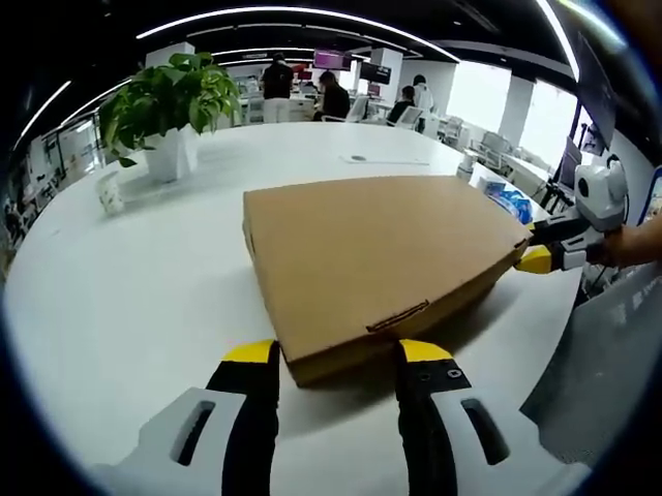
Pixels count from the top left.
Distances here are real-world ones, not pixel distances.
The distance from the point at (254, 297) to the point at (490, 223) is 25.3 cm.
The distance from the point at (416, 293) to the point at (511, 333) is 20.5 cm.
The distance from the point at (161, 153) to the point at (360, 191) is 45.4 cm.
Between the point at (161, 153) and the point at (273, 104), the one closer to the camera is the point at (161, 153).
